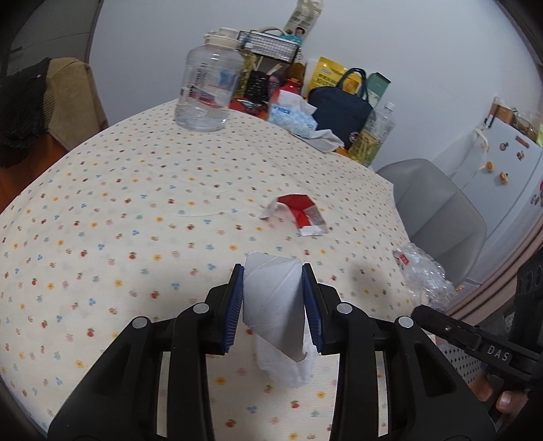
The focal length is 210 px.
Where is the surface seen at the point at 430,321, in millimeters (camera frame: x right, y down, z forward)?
(133, 87, 119)

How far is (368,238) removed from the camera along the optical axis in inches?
12.77

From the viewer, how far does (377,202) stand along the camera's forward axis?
17.71 inches

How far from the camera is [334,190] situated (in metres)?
0.402

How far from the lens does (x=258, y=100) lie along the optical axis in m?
0.744

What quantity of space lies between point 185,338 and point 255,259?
0.073 m

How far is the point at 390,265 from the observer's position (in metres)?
0.296

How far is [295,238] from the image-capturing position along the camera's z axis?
263mm

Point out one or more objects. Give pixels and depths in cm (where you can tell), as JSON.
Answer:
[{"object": "bottle", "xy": [424, 277], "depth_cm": 14.6}, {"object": "large clear water jug", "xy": [208, 84]}, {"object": "flowered tablecloth", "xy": [135, 203], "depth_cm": 20.8}, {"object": "grey chair", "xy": [437, 207], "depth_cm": 53.6}, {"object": "tissue box", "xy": [291, 115], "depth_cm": 53.2}, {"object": "crumpled white tissue", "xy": [288, 369], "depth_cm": 13.6}]

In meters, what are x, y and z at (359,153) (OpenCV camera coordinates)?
(0.281, -0.202, 0.600)

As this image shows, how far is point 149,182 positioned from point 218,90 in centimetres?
23.8

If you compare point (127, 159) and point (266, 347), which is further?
point (127, 159)

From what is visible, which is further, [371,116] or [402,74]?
[402,74]

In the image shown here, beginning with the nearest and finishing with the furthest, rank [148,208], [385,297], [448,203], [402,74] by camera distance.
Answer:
[148,208], [385,297], [448,203], [402,74]

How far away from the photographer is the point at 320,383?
140mm

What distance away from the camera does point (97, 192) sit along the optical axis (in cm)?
19.4

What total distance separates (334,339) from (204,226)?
0.630 ft

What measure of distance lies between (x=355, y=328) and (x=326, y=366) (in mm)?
135
